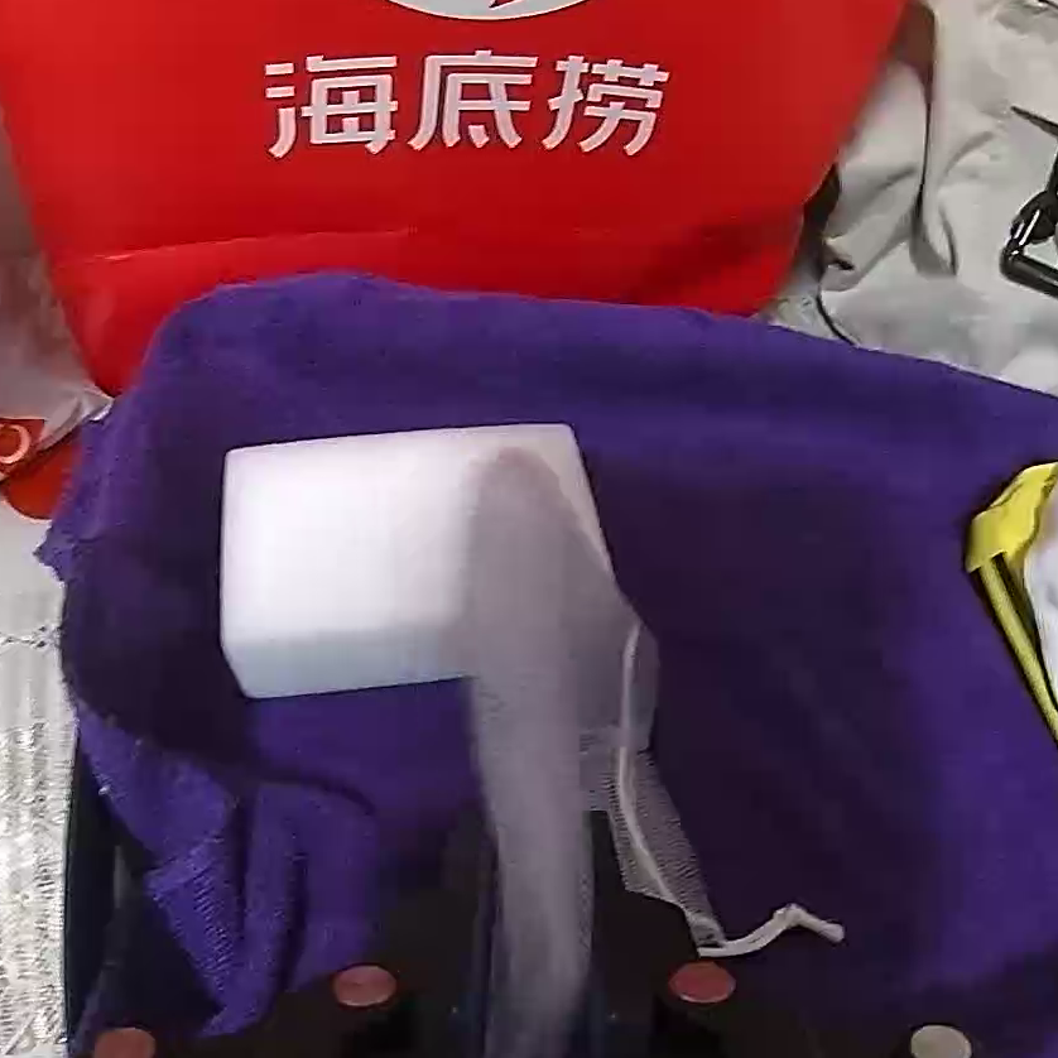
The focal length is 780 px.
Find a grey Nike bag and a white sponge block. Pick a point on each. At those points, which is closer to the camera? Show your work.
Grey Nike bag: pixel (1033, 219), depth ≈ 19.9 cm
White sponge block: pixel (346, 538), depth ≈ 15.3 cm
Comparison: 15.3 < 19.9
Closer to the camera: white sponge block
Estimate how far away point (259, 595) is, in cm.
14.4
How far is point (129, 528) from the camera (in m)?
0.14
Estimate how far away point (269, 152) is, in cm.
15.2
